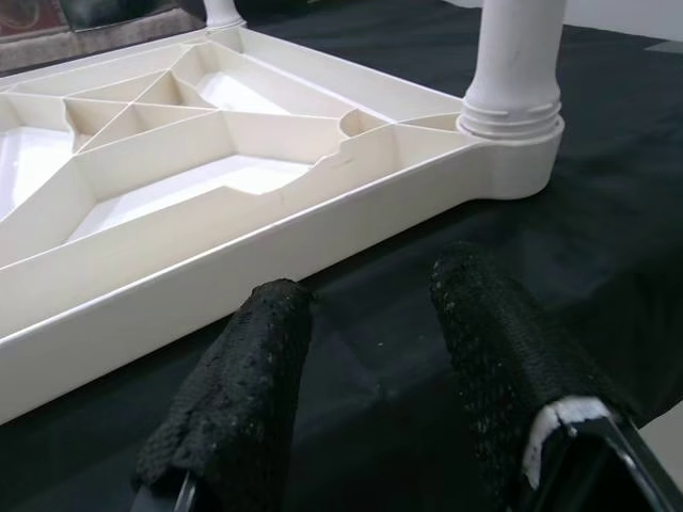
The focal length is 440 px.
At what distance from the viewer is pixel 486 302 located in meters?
0.07

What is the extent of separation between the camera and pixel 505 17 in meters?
0.19

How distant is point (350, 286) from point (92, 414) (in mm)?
110

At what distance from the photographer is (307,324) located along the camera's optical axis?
9.1 cm

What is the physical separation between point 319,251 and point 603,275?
121mm

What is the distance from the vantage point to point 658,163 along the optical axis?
0.24 meters

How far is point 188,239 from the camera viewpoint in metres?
0.20

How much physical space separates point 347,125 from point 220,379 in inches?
9.06

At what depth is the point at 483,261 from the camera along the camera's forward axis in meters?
0.08

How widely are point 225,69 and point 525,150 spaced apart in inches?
14.73

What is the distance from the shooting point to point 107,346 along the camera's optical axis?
0.16m

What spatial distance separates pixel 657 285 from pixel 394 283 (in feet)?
0.38

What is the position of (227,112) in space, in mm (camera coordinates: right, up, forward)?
(-81, 97, 297)

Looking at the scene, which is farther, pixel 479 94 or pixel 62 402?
pixel 479 94

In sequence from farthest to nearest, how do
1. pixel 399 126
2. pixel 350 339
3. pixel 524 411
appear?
1. pixel 399 126
2. pixel 350 339
3. pixel 524 411

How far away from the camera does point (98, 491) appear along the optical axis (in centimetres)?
13.5

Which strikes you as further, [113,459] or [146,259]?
[146,259]

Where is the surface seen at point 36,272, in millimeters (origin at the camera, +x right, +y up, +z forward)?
(-125, -8, 174)

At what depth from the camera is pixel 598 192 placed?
229mm

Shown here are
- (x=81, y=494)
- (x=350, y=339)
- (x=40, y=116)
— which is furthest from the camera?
(x=40, y=116)

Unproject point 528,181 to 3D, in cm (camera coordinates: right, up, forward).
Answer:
(9.6, 3.8, 22.7)

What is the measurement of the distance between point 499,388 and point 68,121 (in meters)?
0.41

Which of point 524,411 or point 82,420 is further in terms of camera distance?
point 82,420
